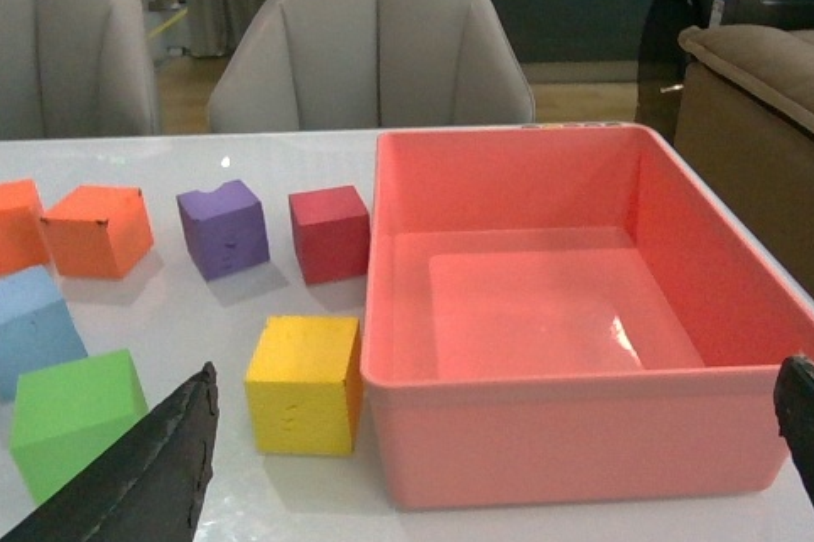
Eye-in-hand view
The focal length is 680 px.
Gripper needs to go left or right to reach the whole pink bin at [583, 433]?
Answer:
right
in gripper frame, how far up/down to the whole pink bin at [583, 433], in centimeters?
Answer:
19.1 cm down
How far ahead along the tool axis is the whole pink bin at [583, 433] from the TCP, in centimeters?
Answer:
around 16.8 cm
